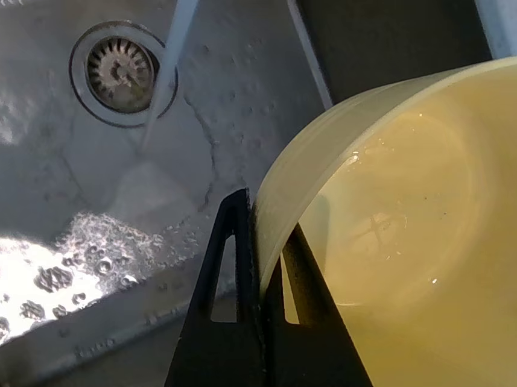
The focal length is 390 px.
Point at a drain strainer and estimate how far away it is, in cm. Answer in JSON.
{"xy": [117, 50], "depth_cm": 42.0}
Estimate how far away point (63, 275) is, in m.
0.396
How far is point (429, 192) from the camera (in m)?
0.156
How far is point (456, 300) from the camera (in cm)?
15.5
